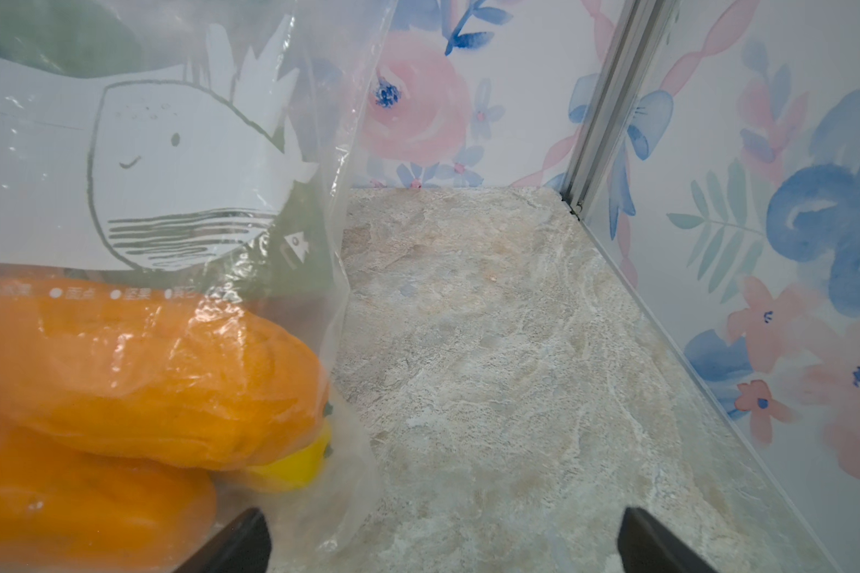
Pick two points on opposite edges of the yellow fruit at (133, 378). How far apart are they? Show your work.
True size ≈ 5.8 cm
Opposite edges: (123, 457), (146, 291)
Size in the image = √((146 − 123)² + (457 − 291)²) = 168 px
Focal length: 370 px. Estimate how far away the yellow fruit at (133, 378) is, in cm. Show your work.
Distance from the camera = focal length × true size ÷ size in the image = 370 × 5.8 ÷ 168 = 12.8 cm
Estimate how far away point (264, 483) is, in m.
0.19
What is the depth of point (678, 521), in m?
0.23
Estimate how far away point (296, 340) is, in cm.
15.0
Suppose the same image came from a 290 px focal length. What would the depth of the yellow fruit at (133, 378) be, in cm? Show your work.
Distance from the camera = focal length × true size ÷ size in the image = 290 × 5.8 ÷ 168 = 10.0 cm
